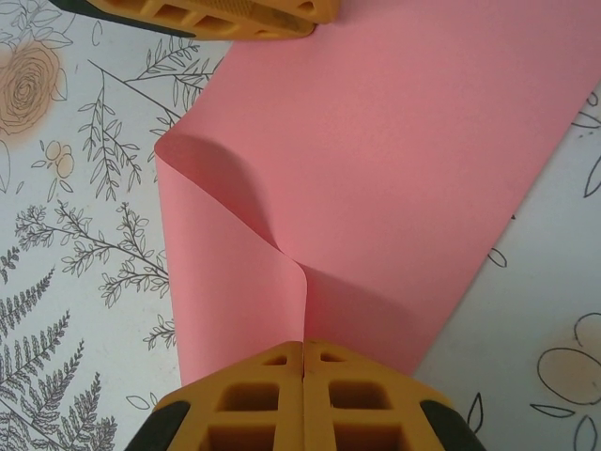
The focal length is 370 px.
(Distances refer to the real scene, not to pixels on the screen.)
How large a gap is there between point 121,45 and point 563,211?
15.5cm

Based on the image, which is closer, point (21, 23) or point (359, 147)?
point (359, 147)

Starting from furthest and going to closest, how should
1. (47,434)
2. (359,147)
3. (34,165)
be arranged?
1. (34,165)
2. (47,434)
3. (359,147)

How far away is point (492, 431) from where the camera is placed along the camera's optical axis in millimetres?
81

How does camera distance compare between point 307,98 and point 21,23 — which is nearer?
point 307,98

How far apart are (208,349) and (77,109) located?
0.356 feet

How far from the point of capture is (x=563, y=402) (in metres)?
0.078

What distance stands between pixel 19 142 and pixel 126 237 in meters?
0.076

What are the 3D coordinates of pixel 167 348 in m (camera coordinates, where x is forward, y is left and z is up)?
(0.114, 0.041, -0.038)

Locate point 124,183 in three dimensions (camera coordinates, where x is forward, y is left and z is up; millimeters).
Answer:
(130, 62, 14)

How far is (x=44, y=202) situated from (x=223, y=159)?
81 millimetres

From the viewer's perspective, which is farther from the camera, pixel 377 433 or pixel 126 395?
pixel 126 395

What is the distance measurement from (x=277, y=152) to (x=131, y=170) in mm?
56

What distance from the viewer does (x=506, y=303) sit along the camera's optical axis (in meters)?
0.084

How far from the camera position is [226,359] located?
0.341ft

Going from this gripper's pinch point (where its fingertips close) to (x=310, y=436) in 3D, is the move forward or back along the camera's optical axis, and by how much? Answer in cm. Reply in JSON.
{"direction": "back", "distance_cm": 3.8}

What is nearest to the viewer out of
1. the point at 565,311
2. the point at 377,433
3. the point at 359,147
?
the point at 377,433

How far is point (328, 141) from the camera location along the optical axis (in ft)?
0.340

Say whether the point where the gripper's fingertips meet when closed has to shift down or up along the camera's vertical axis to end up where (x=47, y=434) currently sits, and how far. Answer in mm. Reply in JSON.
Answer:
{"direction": "down", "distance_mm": 37}

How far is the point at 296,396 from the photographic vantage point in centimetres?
6.6

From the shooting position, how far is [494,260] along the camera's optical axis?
8.6cm

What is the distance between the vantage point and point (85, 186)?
13.6cm

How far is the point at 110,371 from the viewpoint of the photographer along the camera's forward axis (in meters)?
0.120

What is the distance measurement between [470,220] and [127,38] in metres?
0.138

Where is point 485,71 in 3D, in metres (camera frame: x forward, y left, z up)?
(0.091, -0.046, 0.038)

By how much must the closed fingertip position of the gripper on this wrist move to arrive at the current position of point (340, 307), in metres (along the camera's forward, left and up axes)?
(0.002, -0.010, 0.013)

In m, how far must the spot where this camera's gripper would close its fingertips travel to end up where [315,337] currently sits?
0.007
